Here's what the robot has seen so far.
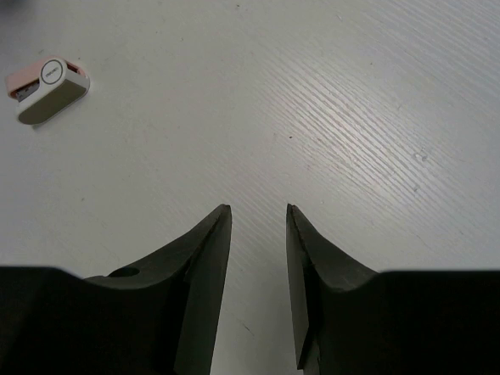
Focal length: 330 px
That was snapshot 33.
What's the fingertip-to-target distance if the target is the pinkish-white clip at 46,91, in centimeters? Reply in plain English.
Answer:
Measured from the fingertips, the pinkish-white clip at 46,91 is 22.7 cm away.
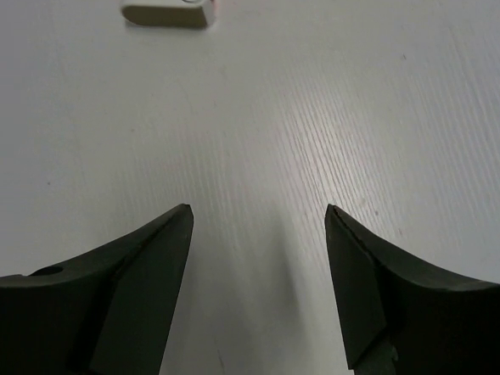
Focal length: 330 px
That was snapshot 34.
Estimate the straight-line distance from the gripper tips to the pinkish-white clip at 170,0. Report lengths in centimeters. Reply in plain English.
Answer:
The separation between the fingertips and the pinkish-white clip at 170,0 measures 16.7 cm.
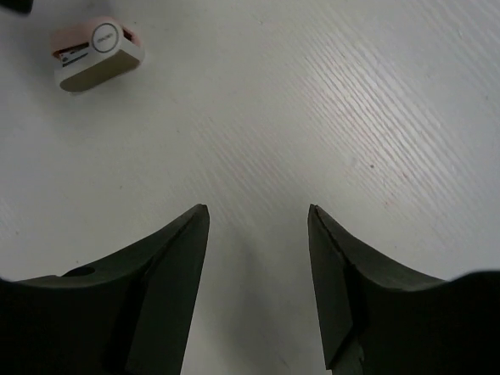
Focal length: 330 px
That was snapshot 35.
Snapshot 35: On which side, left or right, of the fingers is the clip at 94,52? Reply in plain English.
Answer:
The clip at 94,52 is positioned to the gripper's left.
